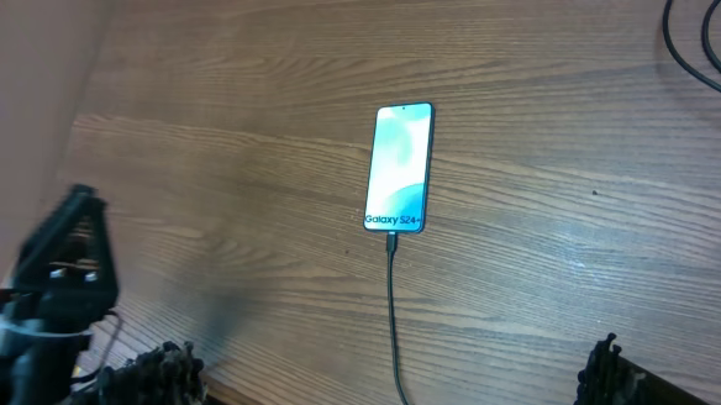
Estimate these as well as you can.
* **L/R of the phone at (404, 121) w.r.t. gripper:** right
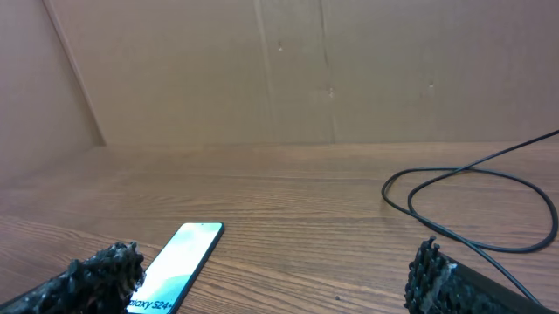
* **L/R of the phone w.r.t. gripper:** left
